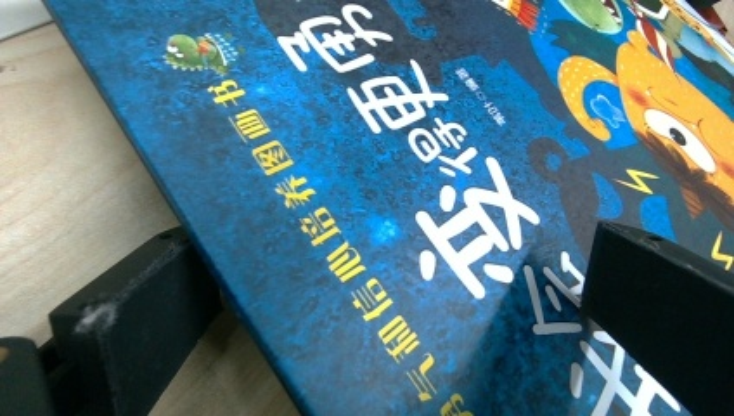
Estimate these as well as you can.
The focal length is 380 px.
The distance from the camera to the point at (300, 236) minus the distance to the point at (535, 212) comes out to -22 millimetres.
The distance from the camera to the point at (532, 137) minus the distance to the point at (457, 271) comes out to 25 millimetres.
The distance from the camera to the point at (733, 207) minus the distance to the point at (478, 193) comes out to 43 millimetres.
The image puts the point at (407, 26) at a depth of 113 millimetres.
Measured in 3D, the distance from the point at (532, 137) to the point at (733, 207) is 93 millimetres.
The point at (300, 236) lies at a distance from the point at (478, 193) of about 46 millimetres.
